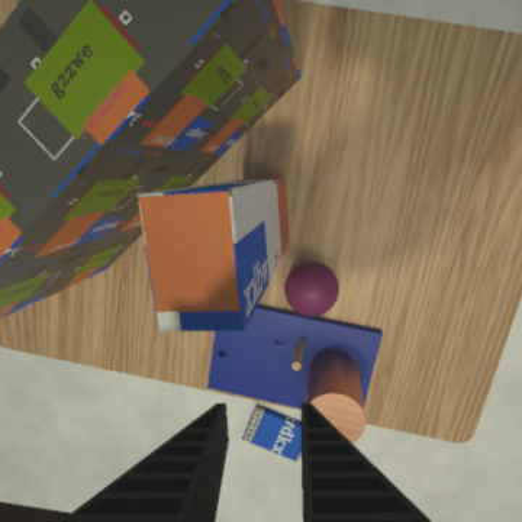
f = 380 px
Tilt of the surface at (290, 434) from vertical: 90 deg
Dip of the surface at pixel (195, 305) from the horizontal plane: 0 deg
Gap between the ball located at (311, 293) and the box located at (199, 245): 1.4 cm
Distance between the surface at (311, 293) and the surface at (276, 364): 8.3 cm
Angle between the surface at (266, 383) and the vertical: 90 deg
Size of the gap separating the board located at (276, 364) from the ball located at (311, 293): 1.0 cm
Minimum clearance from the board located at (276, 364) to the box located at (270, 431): 1.0 cm
